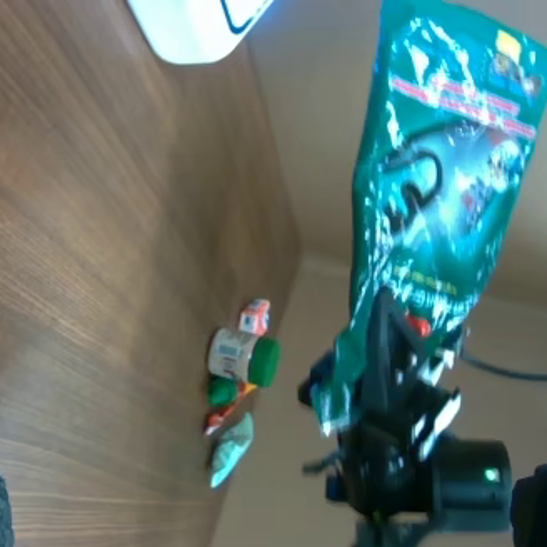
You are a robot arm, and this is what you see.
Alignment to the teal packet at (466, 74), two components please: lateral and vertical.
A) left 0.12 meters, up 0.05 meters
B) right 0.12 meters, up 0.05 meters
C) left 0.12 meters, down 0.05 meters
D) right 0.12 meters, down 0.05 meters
B
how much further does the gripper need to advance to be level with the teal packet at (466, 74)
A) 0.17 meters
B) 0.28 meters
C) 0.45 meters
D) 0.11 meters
B
